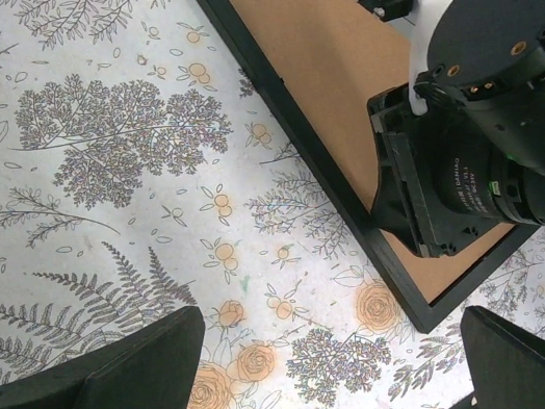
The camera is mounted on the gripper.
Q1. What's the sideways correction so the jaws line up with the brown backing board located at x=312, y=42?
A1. 2.1 centimetres left

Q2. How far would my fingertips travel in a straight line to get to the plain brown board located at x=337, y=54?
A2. Approximately 27.1 centimetres

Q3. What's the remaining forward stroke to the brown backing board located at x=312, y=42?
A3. Approximately 26.9 centimetres

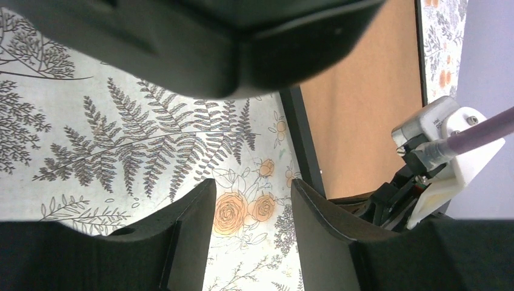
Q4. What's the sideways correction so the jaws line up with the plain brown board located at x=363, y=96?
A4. 13.9 centimetres right

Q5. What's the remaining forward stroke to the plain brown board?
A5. Approximately 18.8 centimetres

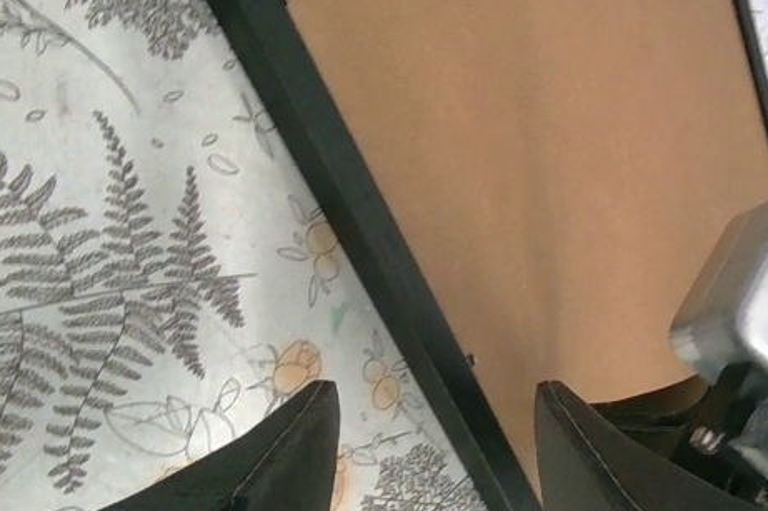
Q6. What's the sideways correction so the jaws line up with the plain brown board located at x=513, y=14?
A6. 2.8 centimetres right

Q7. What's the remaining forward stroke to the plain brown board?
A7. Approximately 19.6 centimetres

